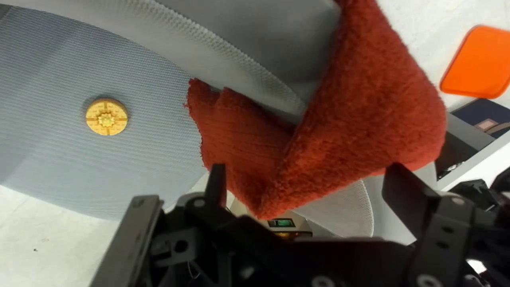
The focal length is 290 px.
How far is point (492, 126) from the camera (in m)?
1.267
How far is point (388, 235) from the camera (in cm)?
27.2
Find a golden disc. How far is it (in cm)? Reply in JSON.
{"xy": [106, 116], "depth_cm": 57.3}
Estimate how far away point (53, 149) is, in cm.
59.7
